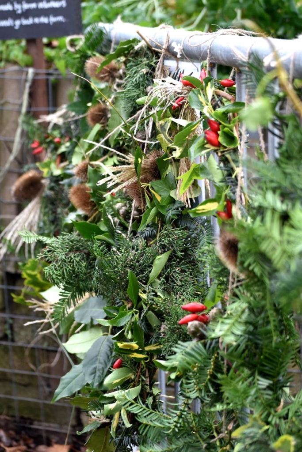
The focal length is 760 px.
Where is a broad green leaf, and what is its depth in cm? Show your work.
Location: (98, 360)
Edges: (89, 384), (107, 336)
Size in pixels = sqrt((107 - 89)^2 + (384 - 336)^2) = 51 px
True size ≈ 8.9 cm
Depth = focal length * true size / size in pixels = 760 * 8.9 / 51 = 132.6 cm
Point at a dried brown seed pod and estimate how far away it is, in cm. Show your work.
Location: (228, 249)
Edges: (223, 228), (232, 271)
Size in pixels = sqrt((232 - 223)^2 + (271 - 228)^2) = 44 px
True size ≈ 5.5 cm
Depth = focal length * true size / size in pixels = 760 * 5.5 / 44 = 95.0 cm
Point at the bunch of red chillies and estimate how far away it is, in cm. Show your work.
Location: (194, 313)
Edges: (178, 321), (206, 308)
Size in pixels = sqrt((206 - 178)^2 + (321 - 308)^2) = 31 px
True size ≈ 4.3 cm
Depth = focal length * true size / size in pixels = 760 * 4.3 / 31 = 105.4 cm
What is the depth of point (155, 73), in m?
1.390
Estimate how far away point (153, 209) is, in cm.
124.7
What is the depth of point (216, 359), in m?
1.013
